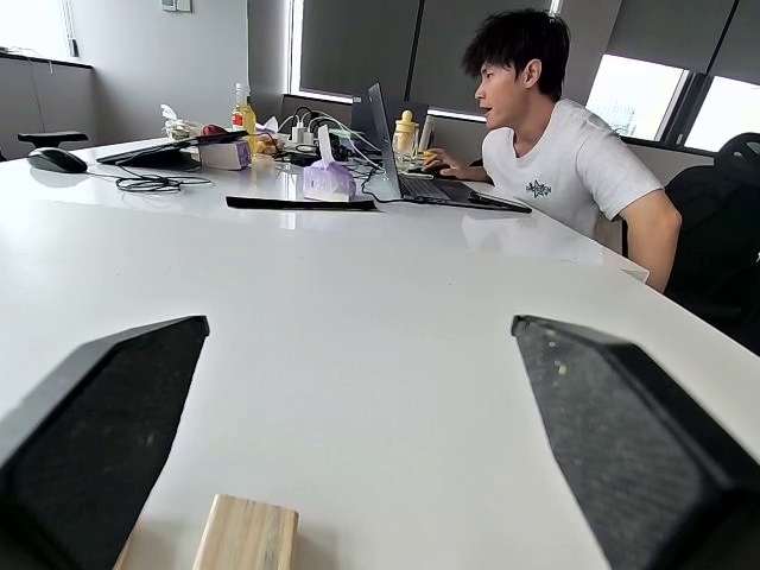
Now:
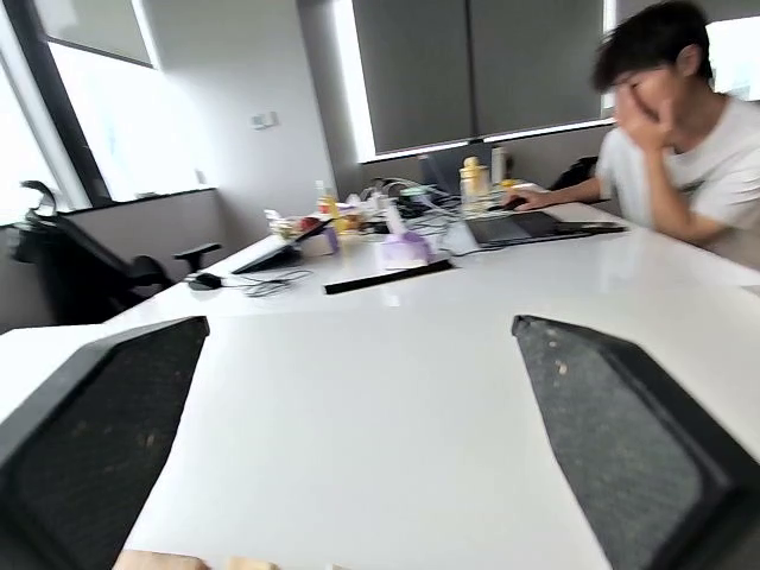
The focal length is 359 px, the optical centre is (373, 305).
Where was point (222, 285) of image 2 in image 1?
[86, 172]
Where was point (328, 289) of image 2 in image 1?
[230, 201]
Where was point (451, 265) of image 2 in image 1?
[374, 208]
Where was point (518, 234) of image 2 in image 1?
[440, 195]
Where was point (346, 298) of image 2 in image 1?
[252, 215]
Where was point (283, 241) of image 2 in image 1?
[177, 140]
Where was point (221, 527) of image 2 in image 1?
hidden
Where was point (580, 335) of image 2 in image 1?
on the gripper
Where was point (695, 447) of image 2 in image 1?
on the gripper
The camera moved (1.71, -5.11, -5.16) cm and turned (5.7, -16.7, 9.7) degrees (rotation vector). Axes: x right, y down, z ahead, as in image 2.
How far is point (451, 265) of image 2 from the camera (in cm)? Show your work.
Same point in image 1: (374, 208)
Lens distortion: small
Without the rotation = (374, 208) rotated by (-5.7, 16.7, -9.7) degrees = (466, 235)
Disparity in y = 235 - 265 = -30 px
Pixels from centre = 235 - 305 = -70 px
Depth = (focal length · move down - pixels from centre · move ahead) / disparity = (359 · (-5.11) - (-70) · (-5.16)) / (-30) = (-1834.49 - 361.2) / (-30) = -2195.69 / (-30) = 73.2 cm
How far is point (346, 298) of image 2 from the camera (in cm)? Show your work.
Same point in image 1: (252, 215)
Lens distortion: small
Without the rotation = (252, 215) rotated by (-5.7, 16.7, -9.7) degrees = (352, 268)
Disparity in y = 268 - 298 = -30 px
Pixels from centre = 268 - 305 = -37 px
Depth = (focal length · move down - pixels from centre · move ahead) / disparity = (359 · (-5.11) - (-37) · (-5.16)) / (-30) = (-1834.49 - 190.92) / (-30) = -2025.41 / (-30) = 67.5 cm
